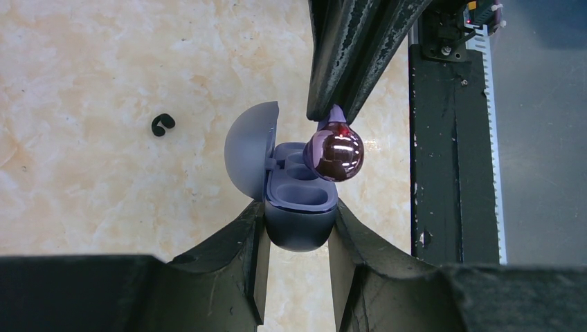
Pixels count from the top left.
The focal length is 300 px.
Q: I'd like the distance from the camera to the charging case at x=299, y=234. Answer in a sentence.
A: Its depth is about 0.106 m.
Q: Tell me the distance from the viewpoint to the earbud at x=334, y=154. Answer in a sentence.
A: The earbud at x=334, y=154 sits about 0.091 m away.
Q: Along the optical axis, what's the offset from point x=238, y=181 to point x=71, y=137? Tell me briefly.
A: Roughly 0.221 m farther from the camera.
